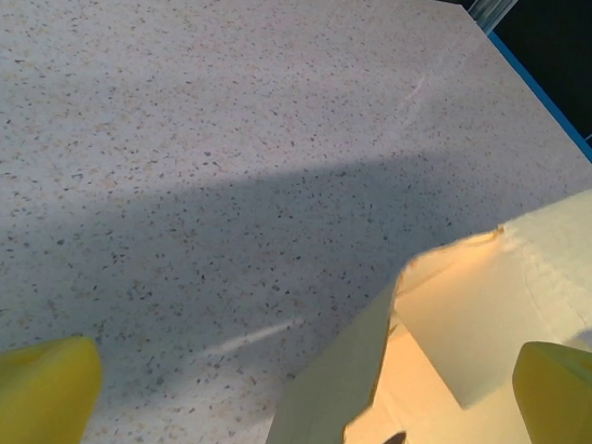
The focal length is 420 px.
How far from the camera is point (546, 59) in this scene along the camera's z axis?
1.990 feet

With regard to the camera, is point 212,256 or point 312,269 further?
point 312,269

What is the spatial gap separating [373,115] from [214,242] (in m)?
0.216

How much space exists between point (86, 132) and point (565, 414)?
275mm

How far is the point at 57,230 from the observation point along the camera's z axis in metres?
0.226

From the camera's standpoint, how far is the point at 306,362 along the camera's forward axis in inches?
9.57

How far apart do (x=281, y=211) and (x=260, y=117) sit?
8.8 cm

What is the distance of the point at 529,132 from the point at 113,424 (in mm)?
527

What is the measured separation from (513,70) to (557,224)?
1.763ft

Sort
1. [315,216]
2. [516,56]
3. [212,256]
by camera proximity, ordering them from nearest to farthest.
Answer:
[212,256]
[315,216]
[516,56]

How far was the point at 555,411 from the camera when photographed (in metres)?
0.079

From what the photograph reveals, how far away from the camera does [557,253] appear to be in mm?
136

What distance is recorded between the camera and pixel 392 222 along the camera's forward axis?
1.082ft

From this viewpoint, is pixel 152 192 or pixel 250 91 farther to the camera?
pixel 250 91

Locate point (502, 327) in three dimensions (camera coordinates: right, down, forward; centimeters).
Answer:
(6.1, 3.1, 12.4)

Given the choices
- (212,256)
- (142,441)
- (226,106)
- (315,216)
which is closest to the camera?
(142,441)

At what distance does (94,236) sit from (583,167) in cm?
55.4

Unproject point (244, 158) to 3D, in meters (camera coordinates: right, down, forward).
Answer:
(-0.037, -0.046, 0.304)

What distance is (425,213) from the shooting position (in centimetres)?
35.1

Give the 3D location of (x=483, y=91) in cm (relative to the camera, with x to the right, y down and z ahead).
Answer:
(23.5, -16.3, 51.6)

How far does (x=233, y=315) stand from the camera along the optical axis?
0.240 metres

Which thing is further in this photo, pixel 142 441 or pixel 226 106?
pixel 226 106

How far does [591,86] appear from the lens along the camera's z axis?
22.17 inches
